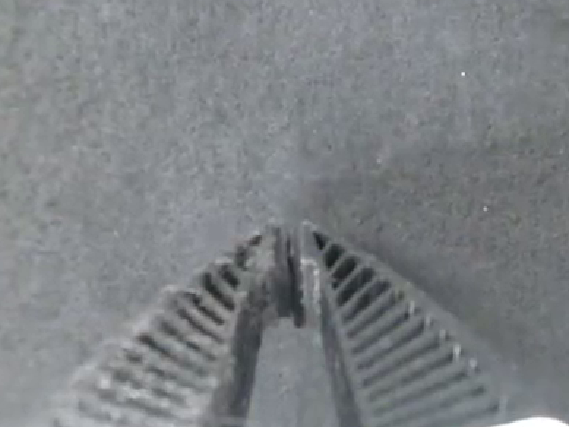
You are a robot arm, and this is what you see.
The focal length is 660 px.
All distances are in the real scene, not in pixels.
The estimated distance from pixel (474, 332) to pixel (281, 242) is 4.5 cm.
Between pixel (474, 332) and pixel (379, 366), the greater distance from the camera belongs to pixel (474, 332).
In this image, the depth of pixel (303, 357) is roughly 13.4 cm.
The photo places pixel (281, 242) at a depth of 12.4 cm.
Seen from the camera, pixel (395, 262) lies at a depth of 13.6 cm.
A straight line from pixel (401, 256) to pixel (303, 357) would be 2.8 cm long.
